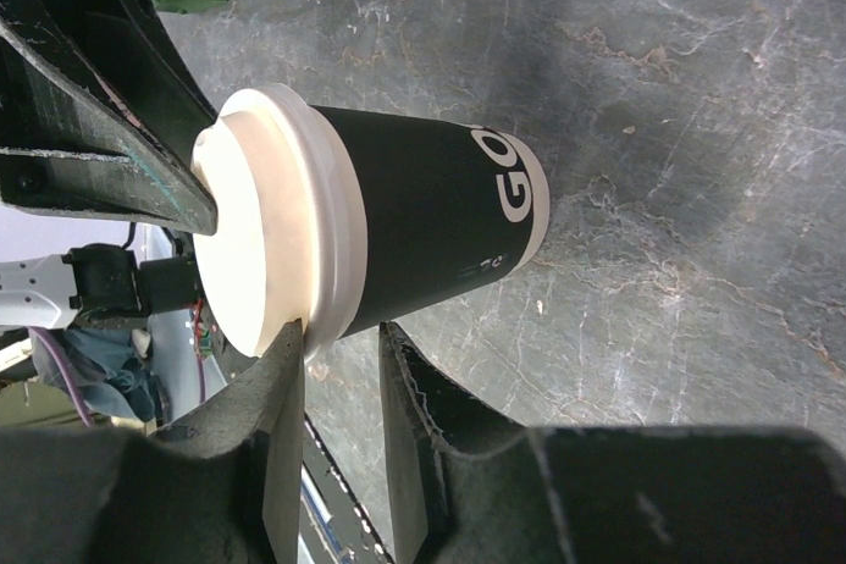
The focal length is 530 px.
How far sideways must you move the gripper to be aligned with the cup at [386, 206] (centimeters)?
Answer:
right 1.1
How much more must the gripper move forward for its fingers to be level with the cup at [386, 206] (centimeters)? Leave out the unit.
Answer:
2.5
